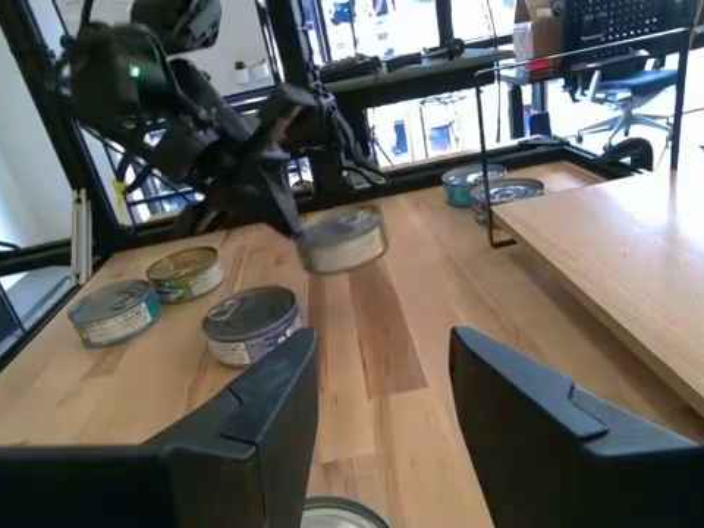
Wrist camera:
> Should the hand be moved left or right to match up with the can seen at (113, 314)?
left
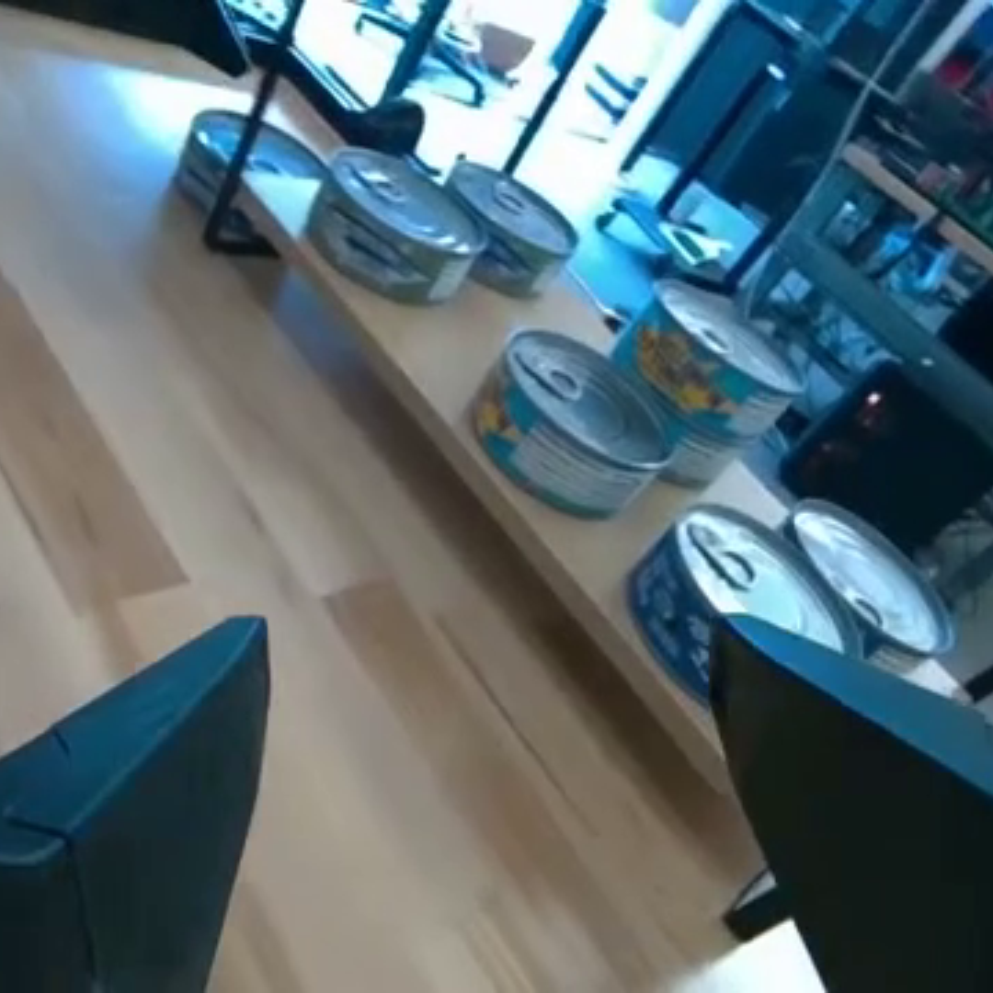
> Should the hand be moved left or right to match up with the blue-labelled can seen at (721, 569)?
right
